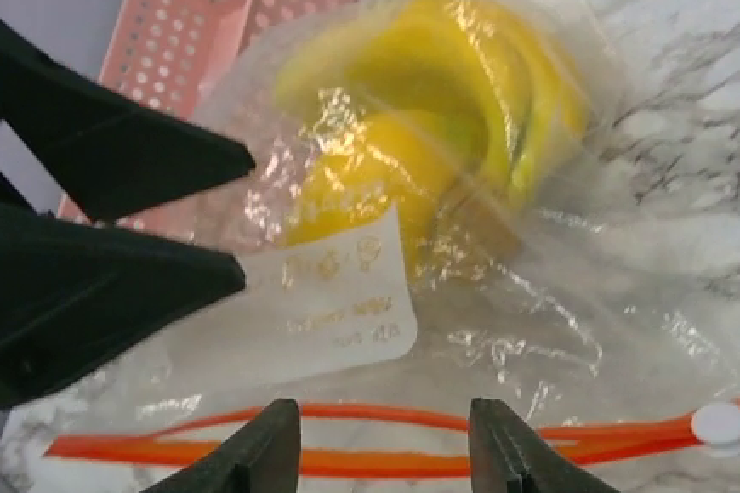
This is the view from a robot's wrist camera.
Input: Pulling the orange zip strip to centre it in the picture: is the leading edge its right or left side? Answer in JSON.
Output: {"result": "left"}
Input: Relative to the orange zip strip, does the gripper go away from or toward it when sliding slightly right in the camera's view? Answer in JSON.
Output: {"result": "toward"}
